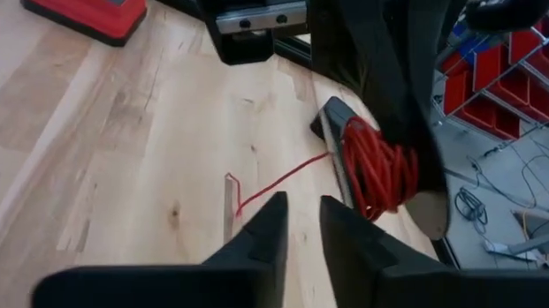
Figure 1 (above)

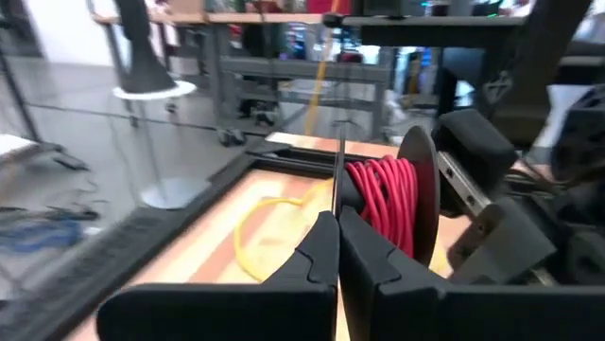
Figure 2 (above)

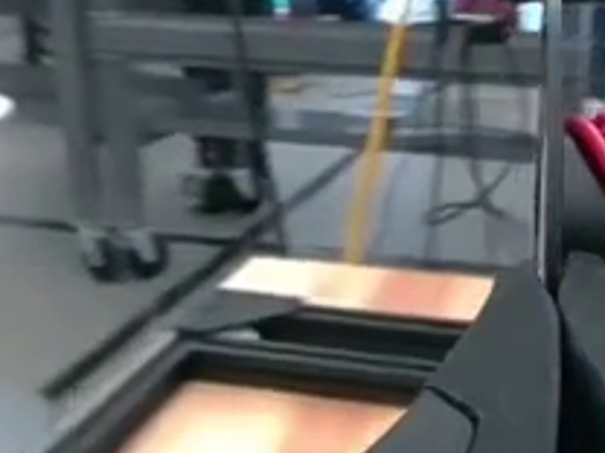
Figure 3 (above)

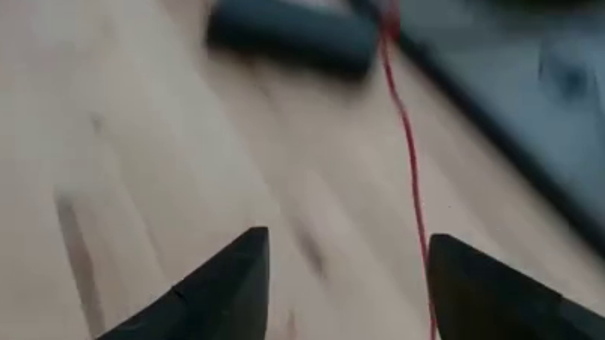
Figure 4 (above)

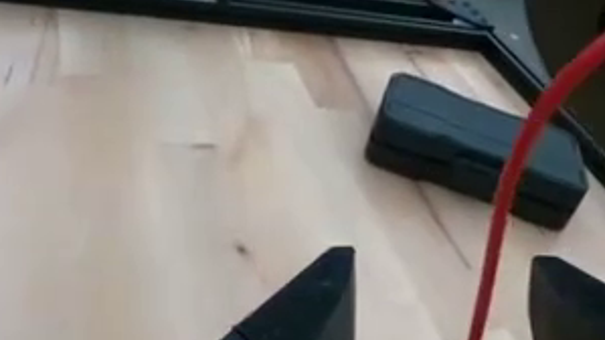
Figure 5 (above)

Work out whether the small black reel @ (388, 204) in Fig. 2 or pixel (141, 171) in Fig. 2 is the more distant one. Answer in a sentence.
For the small black reel @ (388, 204) in Fig. 2 versus pixel (141, 171) in Fig. 2, the deeper object is pixel (141, 171) in Fig. 2.

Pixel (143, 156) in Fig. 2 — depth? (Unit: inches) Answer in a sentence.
Along the camera's viewing axis, pixel (143, 156) in Fig. 2 is 92.8 in out.

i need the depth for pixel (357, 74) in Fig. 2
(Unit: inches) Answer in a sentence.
The camera sees pixel (357, 74) in Fig. 2 at a depth of 77.0 in.

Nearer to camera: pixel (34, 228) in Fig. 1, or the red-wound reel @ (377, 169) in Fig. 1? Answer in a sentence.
Between pixel (34, 228) in Fig. 1 and the red-wound reel @ (377, 169) in Fig. 1, the one that comes first in depth is the red-wound reel @ (377, 169) in Fig. 1.

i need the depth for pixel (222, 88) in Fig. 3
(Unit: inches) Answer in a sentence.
The camera sees pixel (222, 88) in Fig. 3 at a depth of 108.7 in.

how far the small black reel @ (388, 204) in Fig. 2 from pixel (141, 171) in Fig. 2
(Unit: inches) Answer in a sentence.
The vector from the small black reel @ (388, 204) in Fig. 2 to pixel (141, 171) in Fig. 2 has a length of 91.4 in.

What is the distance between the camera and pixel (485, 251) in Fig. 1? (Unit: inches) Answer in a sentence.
The estimated depth of pixel (485, 251) in Fig. 1 from the camera is 78.5 in.

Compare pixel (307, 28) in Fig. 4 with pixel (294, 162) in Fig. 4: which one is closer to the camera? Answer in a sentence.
Between pixel (307, 28) in Fig. 4 and pixel (294, 162) in Fig. 4, the lens is nearest to pixel (294, 162) in Fig. 4.

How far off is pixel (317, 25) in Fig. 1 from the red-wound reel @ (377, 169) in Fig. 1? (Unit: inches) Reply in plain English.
Straight-line distance, the red-wound reel @ (377, 169) in Fig. 1 to pixel (317, 25) in Fig. 1: 3.2 in.

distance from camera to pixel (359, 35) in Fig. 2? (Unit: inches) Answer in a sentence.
The range from the camera to pixel (359, 35) in Fig. 2 is 29.8 in.

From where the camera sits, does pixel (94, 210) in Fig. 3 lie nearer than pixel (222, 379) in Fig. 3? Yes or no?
No

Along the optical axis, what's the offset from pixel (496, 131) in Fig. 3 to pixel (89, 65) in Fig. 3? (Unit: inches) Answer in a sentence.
Along the optical axis, pixel (89, 65) in Fig. 3 is offset behind pixel (496, 131) in Fig. 3 by 14.2 in.

